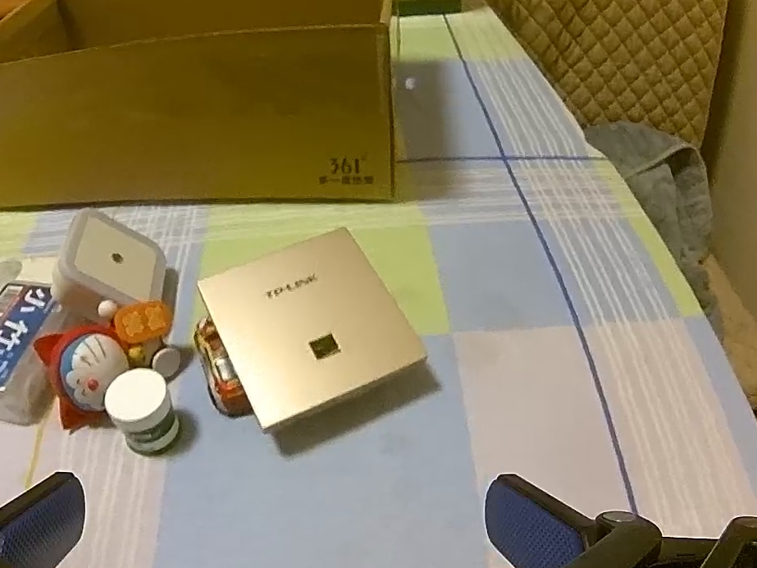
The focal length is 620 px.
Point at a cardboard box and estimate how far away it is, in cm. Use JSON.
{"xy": [189, 92], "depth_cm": 36.3}
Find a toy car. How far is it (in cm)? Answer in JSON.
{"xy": [220, 367], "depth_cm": 30.4}
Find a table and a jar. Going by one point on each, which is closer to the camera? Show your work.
Table: at (533, 338), depth ~ 31.7 cm
Jar: at (139, 412), depth ~ 27.6 cm
Compare the depths: 27.6 < 31.7
Answer: jar
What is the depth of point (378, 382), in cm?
28.6
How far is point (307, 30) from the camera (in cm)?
32.1
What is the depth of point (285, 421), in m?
0.276
